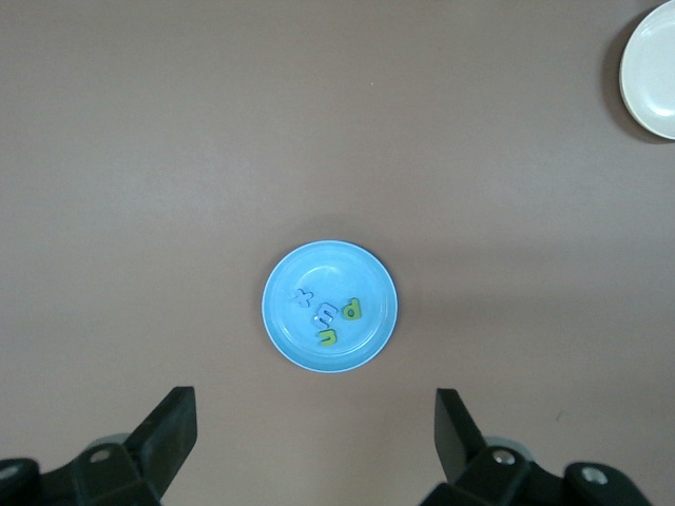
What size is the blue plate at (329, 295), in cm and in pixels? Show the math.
Real size ≈ 20.0 cm
Edge pixels: (282, 259), (377, 353)
Size in the image = √((377 - 282)² + (353 - 259)²) = 134 px
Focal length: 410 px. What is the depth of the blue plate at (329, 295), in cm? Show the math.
Depth = focal length × real size / size in the image = 410 × 20.0 / 134 = 61.2 cm
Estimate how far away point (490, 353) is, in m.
0.645
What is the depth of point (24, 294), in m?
0.617
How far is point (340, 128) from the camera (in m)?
0.605
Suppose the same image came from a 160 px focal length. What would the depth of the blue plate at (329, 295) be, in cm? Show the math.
Depth = focal length × real size / size in the image = 160 × 20.0 / 134 = 23.9 cm
